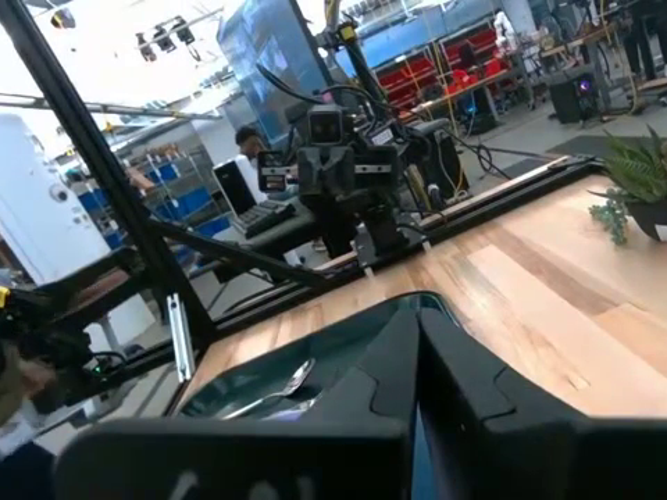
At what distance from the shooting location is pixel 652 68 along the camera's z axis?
10.964 ft

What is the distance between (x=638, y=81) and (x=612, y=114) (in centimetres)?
32.2

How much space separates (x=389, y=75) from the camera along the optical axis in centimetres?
374.4

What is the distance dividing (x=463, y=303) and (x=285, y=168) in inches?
11.44

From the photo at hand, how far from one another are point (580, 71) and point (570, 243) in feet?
12.54

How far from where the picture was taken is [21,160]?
3.44 meters

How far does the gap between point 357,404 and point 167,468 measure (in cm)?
3.1

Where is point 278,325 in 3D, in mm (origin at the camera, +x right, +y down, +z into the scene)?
(-82, 115, 692)

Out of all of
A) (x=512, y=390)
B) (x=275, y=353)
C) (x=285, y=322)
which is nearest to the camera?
(x=512, y=390)

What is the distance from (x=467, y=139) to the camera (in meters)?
3.90

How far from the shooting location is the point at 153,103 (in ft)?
13.42

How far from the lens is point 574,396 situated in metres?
0.31

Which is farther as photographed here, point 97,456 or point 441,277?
point 441,277

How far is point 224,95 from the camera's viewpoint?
165.38 inches

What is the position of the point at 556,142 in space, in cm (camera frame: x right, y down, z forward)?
(162.1, -78.4, 314.7)

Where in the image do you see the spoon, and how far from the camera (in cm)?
(300, 375), 51.3 cm

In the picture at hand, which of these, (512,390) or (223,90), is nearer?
(512,390)

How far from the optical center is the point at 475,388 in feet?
0.21
